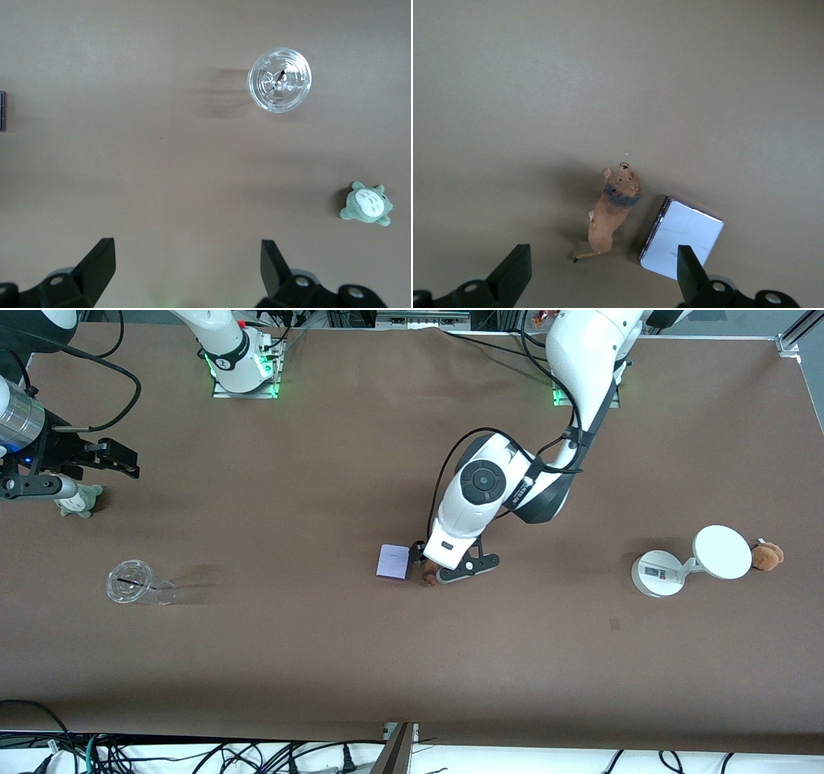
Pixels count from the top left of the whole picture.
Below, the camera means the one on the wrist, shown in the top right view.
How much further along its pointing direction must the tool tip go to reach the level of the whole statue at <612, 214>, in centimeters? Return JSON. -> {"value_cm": 6.3}
